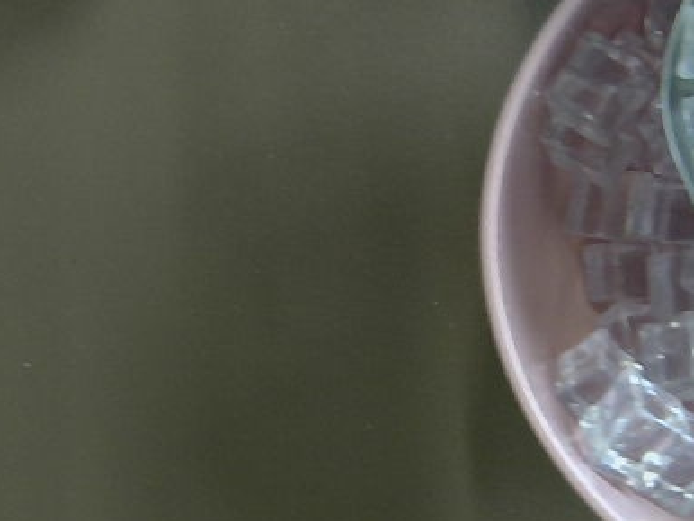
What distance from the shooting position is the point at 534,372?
235 millimetres

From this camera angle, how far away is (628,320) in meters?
0.274

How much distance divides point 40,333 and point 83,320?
0.72 inches

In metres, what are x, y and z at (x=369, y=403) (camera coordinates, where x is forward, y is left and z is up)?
(0.319, -0.009, -0.055)

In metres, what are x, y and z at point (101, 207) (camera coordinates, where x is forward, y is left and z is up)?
(0.334, 0.098, 0.021)

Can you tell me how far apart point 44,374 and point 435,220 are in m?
0.166

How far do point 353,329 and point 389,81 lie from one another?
98 millimetres

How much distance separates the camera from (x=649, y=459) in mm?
243

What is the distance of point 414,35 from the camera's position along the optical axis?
1.066ft

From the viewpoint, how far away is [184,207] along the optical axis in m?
0.331

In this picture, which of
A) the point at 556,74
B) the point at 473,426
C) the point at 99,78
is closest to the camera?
the point at 556,74

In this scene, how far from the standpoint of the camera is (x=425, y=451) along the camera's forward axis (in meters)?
0.316

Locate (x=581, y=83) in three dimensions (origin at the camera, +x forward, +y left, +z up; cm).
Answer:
(24.7, -7.0, 5.3)

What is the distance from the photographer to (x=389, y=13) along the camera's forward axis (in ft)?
1.070

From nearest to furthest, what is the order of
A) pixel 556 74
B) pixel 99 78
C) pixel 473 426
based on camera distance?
pixel 556 74, pixel 473 426, pixel 99 78

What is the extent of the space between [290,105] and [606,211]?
5.04 inches

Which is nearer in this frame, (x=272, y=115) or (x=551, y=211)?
(x=551, y=211)

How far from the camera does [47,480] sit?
33.0 centimetres

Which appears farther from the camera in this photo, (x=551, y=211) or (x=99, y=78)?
(x=99, y=78)

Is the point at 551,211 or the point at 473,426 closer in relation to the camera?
the point at 551,211

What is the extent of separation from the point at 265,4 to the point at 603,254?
0.536 ft

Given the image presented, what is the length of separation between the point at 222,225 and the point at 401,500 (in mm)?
127

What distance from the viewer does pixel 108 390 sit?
330 millimetres
